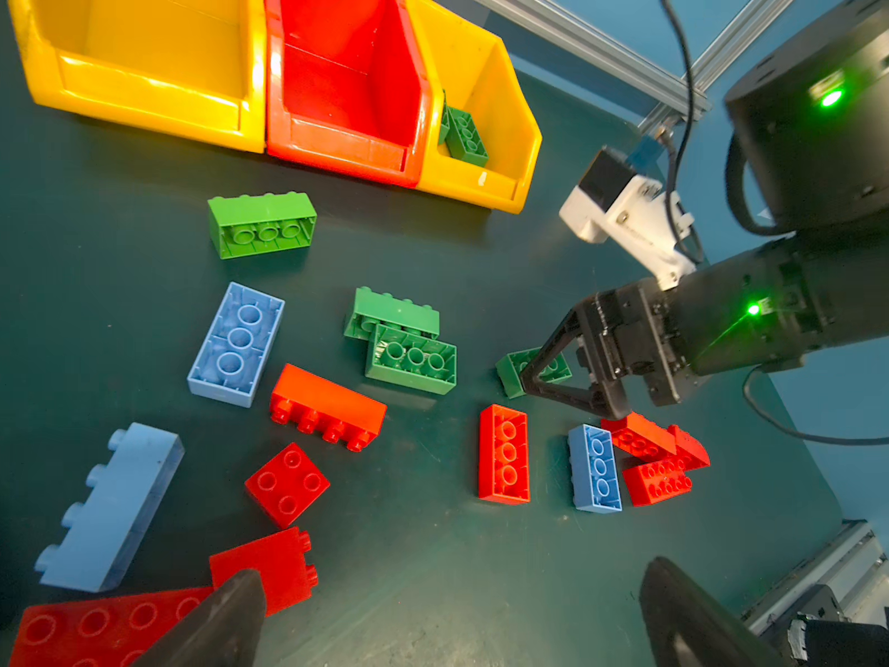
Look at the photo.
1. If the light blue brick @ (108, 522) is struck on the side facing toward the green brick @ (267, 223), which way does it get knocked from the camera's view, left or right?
left
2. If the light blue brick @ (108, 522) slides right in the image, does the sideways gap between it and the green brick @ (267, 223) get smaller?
yes
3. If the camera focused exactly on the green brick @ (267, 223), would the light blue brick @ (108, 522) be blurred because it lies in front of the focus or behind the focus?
in front of the focus
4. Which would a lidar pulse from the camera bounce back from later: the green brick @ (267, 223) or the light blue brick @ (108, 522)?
the green brick
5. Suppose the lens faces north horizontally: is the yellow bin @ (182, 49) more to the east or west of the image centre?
west
